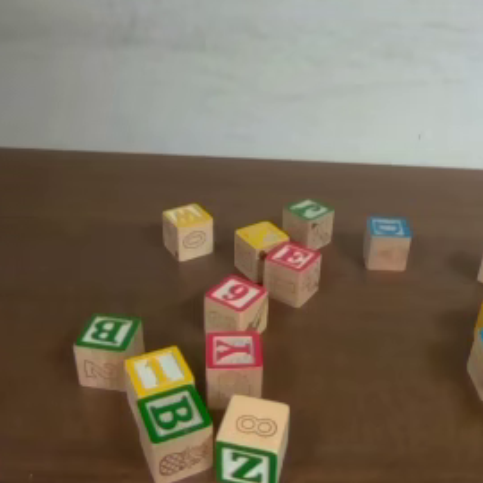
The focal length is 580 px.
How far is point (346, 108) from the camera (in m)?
0.594
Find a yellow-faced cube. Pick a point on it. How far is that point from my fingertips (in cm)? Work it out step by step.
Where the fingertips would meet: pixel (257, 441), depth ≈ 9.5 cm
Yellow-faced cube: pixel (188, 224), depth ≈ 43.8 cm
Forward = object depth − fingertip depth = 43.8 − 9.5 = 34.3 cm
Right of the fingertips ≈ -5.5 cm
Down from the fingertips ≈ -4.2 cm
Total distance = √(forward² + right² + down²) = √(34.3² + (-5.5)² + (-4.2)²) = 35.0 cm
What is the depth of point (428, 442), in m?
0.306
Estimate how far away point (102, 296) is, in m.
0.407
